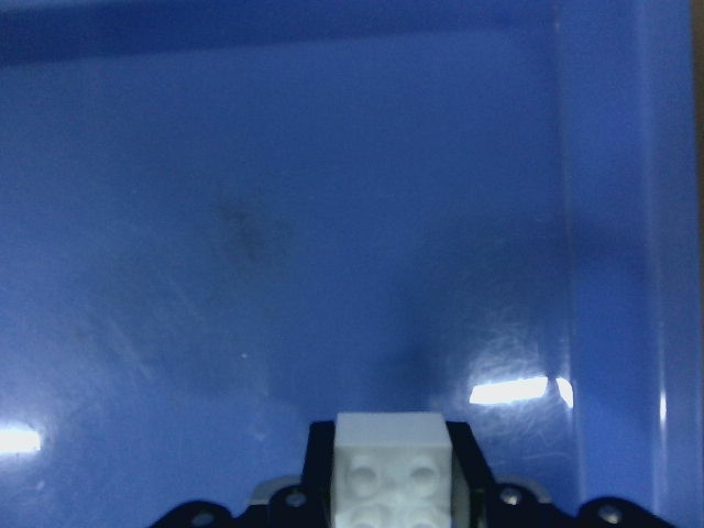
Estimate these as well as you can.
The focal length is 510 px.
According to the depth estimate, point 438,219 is 168 millimetres from the camera.
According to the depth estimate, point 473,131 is 165 millimetres from the camera.
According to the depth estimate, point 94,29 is 158 millimetres from the camera.
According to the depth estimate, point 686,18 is 134 millimetres from the camera.
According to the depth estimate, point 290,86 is 162 millimetres from the camera.
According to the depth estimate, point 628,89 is 142 millimetres from the camera.
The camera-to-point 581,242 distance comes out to 167 millimetres.
